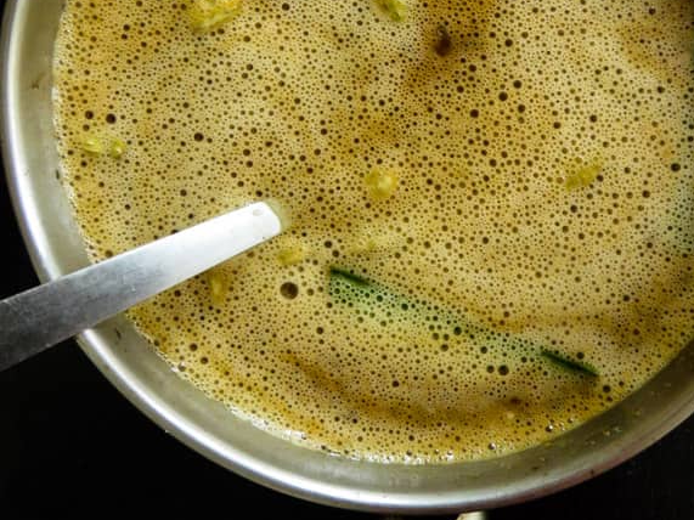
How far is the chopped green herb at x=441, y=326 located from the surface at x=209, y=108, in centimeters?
7.7 centimeters
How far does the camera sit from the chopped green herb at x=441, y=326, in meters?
0.353 meters
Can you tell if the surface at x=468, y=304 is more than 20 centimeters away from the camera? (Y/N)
Y
